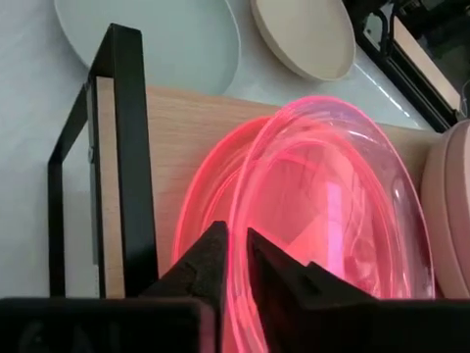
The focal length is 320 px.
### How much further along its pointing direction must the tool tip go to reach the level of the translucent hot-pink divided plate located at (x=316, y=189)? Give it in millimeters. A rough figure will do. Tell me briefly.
About 55 mm, forward only.

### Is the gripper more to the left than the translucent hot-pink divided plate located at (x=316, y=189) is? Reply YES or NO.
YES

